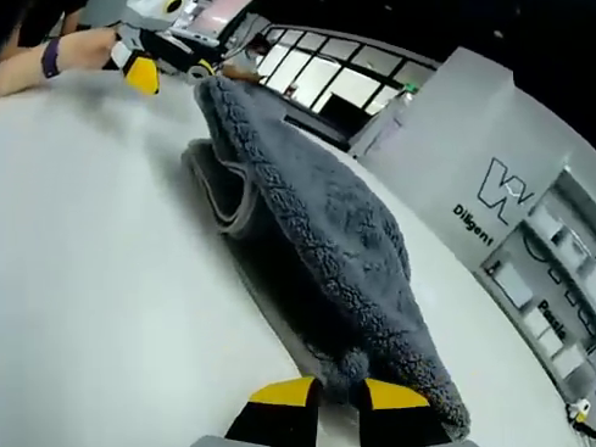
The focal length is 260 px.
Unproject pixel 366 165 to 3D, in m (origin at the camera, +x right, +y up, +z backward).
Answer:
(0.711, 0.642, -2.657)

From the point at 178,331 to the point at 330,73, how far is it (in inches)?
188.09

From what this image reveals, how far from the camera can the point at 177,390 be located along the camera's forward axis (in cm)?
7.6

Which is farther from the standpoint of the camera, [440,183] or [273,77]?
[273,77]

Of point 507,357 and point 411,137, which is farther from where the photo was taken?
point 411,137

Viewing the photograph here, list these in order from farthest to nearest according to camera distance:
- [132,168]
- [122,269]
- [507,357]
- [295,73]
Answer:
[295,73]
[507,357]
[132,168]
[122,269]

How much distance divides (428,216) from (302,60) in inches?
161.84

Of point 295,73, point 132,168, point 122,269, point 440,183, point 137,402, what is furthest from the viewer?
point 295,73

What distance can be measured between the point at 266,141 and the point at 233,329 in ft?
0.376

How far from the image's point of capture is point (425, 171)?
231.1 cm

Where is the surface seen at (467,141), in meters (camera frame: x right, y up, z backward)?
(1.598, 0.873, -2.043)

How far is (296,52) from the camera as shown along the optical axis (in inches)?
182.30

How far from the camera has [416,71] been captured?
2.965 m

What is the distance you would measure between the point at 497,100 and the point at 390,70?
188.9 cm

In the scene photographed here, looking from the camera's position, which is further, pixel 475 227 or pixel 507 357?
pixel 475 227

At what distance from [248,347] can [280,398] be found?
3.9cm

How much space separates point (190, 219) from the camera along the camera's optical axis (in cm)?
16.7

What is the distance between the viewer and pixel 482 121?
192.9 centimetres

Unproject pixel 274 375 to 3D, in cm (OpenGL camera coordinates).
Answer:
(-1.3, -7.0, -10.6)

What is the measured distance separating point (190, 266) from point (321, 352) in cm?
8.6

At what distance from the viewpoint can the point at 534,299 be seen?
149.8 cm

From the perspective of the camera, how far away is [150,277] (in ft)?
0.370

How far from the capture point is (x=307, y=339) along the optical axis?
0.426 ft
